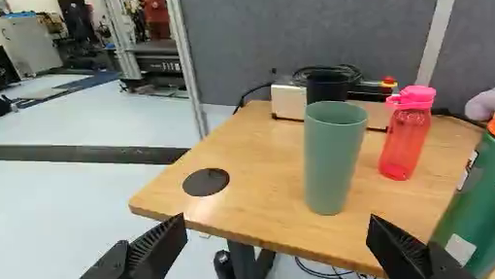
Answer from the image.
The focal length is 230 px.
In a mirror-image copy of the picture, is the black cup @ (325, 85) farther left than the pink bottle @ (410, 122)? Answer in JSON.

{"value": "no"}

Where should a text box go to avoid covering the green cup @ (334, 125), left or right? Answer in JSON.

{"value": "left"}

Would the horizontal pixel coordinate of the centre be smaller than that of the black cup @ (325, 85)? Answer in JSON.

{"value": "yes"}

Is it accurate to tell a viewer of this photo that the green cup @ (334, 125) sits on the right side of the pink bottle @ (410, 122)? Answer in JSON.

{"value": "no"}

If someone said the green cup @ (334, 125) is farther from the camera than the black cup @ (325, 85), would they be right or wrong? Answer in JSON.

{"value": "wrong"}

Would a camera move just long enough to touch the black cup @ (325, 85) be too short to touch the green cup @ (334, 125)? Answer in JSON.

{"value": "no"}

